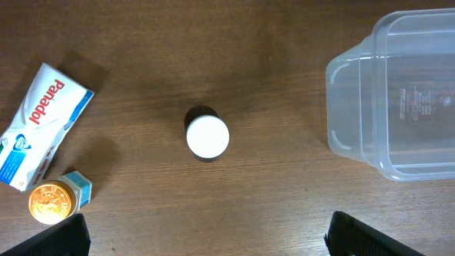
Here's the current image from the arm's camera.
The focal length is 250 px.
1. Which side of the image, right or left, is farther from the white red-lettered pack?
Right
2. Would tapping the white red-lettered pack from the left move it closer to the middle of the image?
Yes
